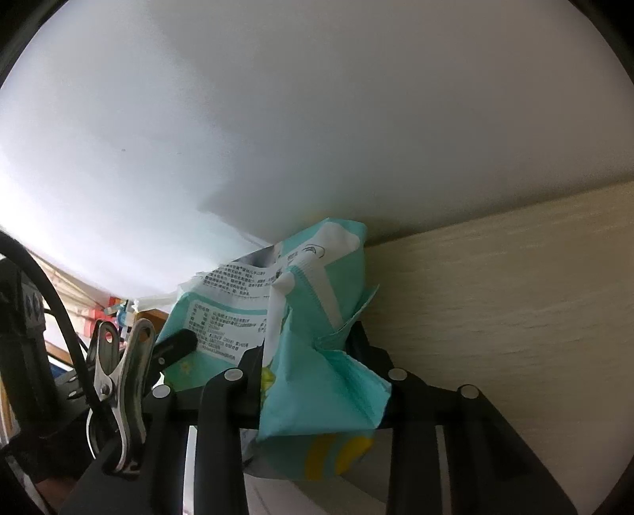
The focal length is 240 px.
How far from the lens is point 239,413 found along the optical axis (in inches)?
2.77

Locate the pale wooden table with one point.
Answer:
(515, 301)

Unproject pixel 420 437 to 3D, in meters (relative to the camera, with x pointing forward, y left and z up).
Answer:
(0.054, -0.030, -0.051)

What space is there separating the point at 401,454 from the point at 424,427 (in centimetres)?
1.3

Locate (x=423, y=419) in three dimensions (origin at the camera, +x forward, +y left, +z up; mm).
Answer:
(61, -34, -49)

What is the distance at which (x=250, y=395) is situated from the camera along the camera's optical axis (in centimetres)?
7.9

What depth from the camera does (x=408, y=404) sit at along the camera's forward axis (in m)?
0.069

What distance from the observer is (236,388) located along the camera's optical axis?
7.8 centimetres

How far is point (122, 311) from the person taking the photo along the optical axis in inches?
51.27

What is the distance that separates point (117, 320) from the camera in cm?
128.8

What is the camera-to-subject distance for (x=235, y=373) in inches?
3.36

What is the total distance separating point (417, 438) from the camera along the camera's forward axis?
54 mm
